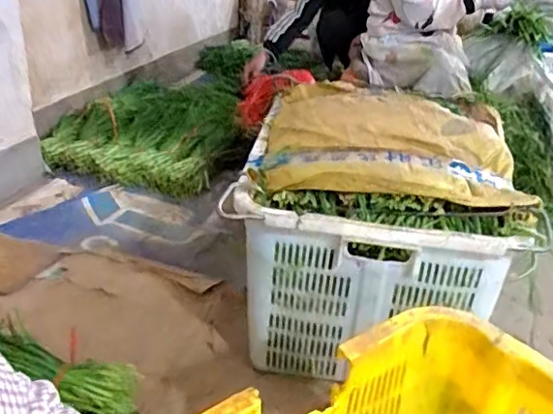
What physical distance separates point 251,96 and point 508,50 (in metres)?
0.966

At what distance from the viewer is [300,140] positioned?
102.9cm

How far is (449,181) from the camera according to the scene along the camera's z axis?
922 mm

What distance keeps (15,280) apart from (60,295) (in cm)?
11.2

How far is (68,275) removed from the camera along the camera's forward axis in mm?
1271

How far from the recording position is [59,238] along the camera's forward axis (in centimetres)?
144.8

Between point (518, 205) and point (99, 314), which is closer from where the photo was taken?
point (518, 205)

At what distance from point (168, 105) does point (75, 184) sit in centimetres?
49.8

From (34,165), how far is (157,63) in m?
1.132

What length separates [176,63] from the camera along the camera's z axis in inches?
107.71

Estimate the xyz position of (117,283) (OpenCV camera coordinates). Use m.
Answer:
(-0.358, 0.173, 1.265)

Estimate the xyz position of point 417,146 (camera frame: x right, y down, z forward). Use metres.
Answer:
(0.257, -0.110, 1.019)

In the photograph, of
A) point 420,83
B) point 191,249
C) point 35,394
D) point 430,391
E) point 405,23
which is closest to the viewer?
point 35,394

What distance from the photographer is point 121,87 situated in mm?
2429

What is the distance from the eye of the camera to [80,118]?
75.56 inches

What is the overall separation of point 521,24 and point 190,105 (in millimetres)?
1232

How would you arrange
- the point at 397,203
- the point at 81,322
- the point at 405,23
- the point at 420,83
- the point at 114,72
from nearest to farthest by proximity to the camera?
1. the point at 397,203
2. the point at 81,322
3. the point at 420,83
4. the point at 405,23
5. the point at 114,72

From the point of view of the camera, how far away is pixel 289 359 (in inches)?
40.01

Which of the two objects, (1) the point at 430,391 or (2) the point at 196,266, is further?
(2) the point at 196,266

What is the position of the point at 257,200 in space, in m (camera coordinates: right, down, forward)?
(-0.031, -0.010, 0.894)

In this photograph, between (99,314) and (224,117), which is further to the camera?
(224,117)

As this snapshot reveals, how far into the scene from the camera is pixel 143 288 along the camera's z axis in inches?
49.40

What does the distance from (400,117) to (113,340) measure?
0.734 metres
